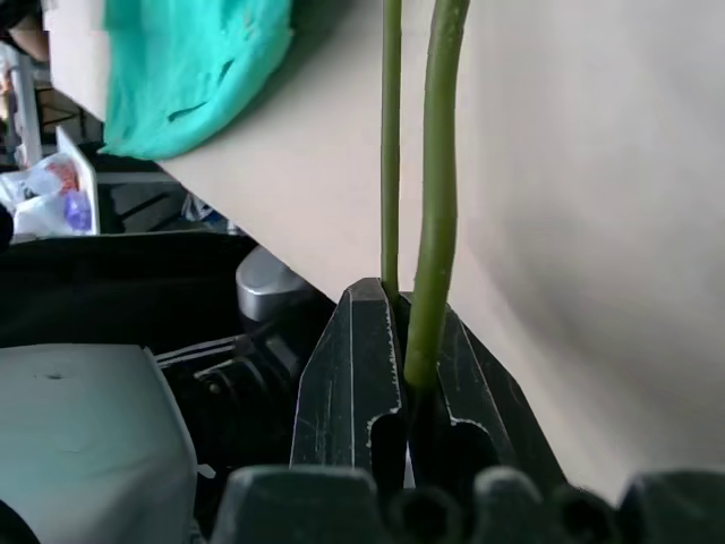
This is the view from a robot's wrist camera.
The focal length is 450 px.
Estimate the distance between the camera and the point at <692, 175>. Answer: 8.2 centimetres
how much behind the point at <654, 430> is the point at <209, 383> Answer: 25.7 centimetres
Which one is more in the foreground, the point at <258, 297> or the point at <190, 62>? Answer: the point at <190, 62>
The point at <195, 16> — depth? Answer: 23.0 centimetres
What depth does the camera see the point at <271, 432> at? Answer: 33.7 centimetres
